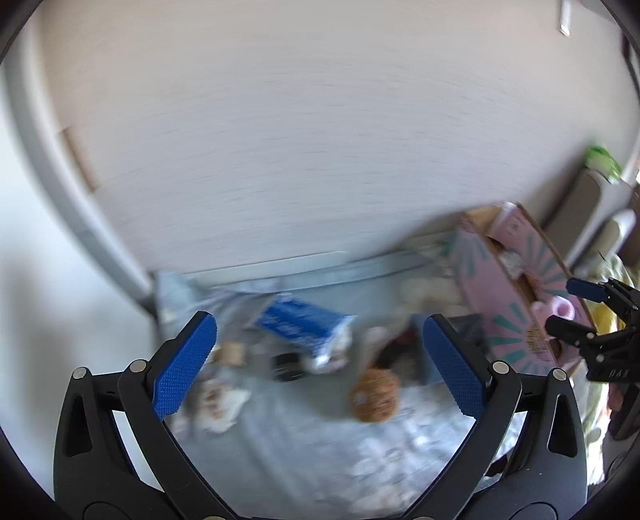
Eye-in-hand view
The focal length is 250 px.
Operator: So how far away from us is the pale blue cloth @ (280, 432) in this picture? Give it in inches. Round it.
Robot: 10 in
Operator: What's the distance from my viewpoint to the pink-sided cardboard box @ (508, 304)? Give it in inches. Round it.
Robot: 10 in
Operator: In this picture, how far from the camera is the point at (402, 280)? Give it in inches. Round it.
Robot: 17 in
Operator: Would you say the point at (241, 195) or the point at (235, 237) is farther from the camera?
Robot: The point at (235, 237)
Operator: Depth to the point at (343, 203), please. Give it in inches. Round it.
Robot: 12 in
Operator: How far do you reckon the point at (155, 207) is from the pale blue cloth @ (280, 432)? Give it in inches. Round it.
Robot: 13 in
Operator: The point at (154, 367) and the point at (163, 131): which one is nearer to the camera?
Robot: The point at (154, 367)
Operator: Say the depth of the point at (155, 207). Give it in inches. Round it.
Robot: 10 in
